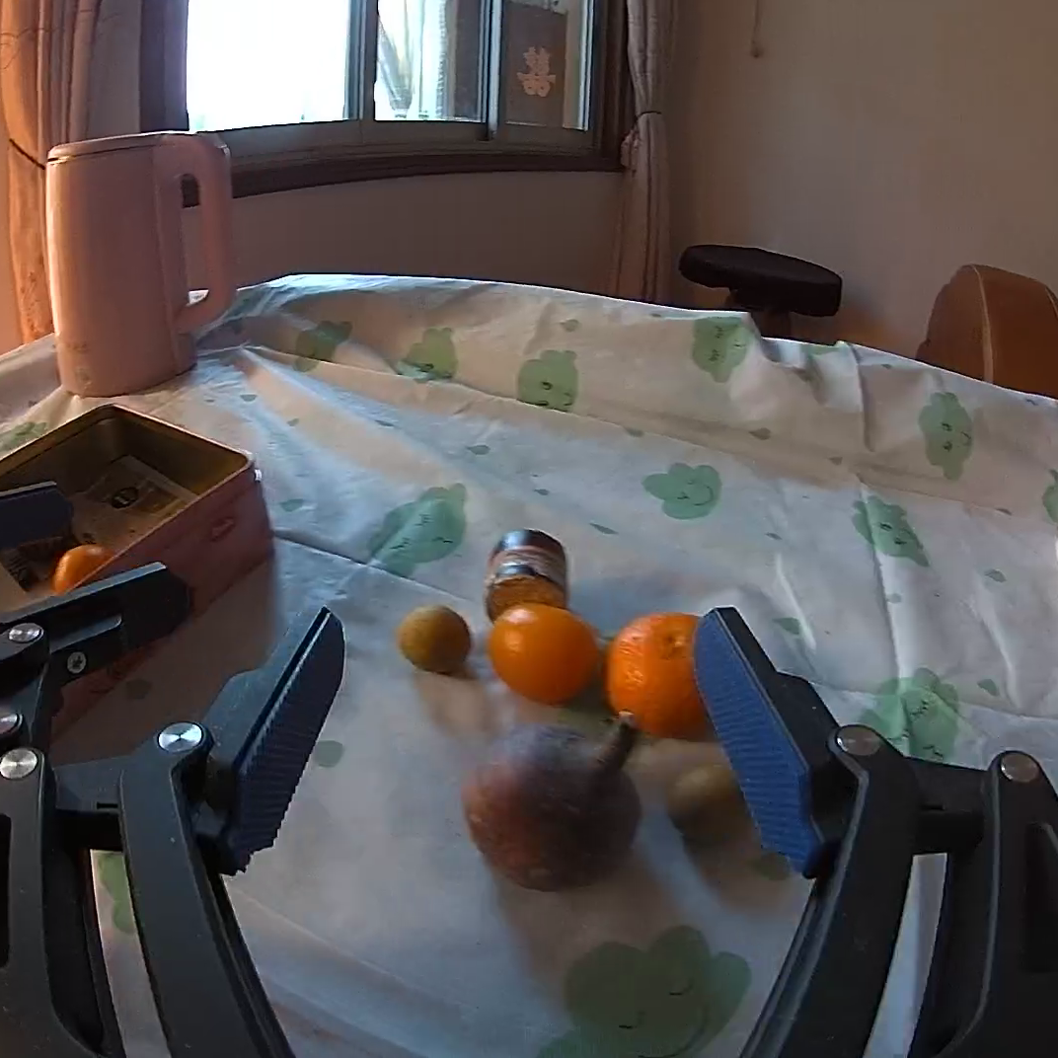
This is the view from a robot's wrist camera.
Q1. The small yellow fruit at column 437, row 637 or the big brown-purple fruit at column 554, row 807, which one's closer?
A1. the big brown-purple fruit

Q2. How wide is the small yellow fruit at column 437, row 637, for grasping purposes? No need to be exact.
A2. 1 inch

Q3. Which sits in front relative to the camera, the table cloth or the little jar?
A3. the little jar

